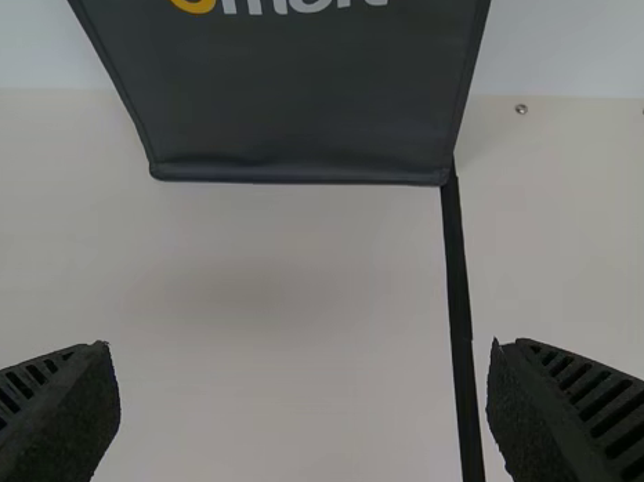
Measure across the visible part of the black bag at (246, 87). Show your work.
True size: about 28.5 cm
Endpoints: (118, 87), (467, 87)
Size in pixels = 467 - 118 = 349 px
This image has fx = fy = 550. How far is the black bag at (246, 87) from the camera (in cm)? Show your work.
Depth = focal length * true size / size in pixels = 550 * 28.5 / 349 = 44.9 cm
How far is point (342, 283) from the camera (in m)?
0.490
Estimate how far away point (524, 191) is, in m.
0.536
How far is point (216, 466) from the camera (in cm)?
42.1
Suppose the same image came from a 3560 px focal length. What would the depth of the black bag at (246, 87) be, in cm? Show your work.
Depth = focal length * true size / size in pixels = 3560 * 28.5 / 349 = 290.7 cm
